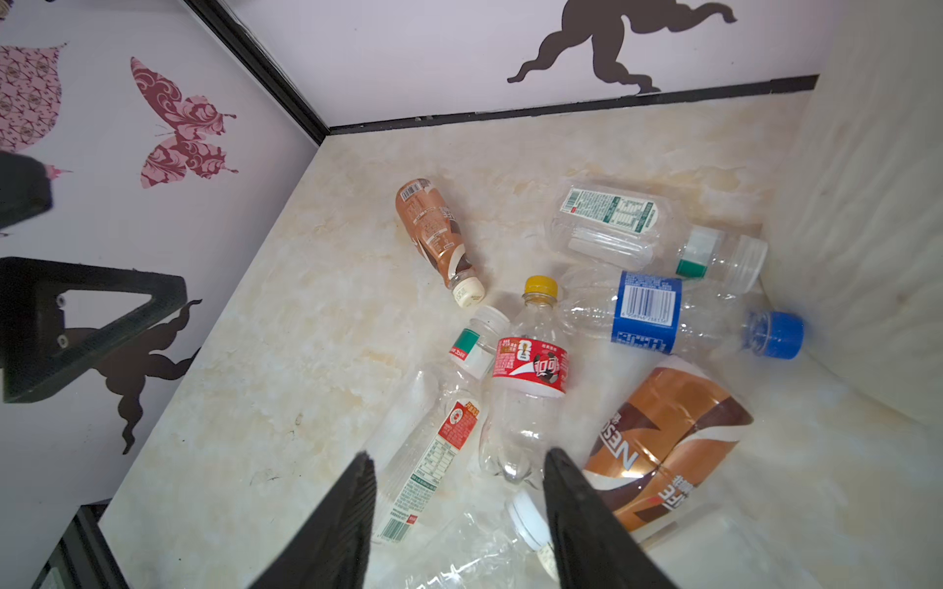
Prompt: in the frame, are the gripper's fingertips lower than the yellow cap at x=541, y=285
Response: yes

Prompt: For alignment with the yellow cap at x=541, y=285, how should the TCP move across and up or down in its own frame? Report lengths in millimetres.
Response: 80 mm to the right, 52 mm down

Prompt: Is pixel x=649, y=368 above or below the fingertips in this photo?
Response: above

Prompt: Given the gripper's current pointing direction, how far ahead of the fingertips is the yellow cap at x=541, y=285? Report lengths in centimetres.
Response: 20.5 cm

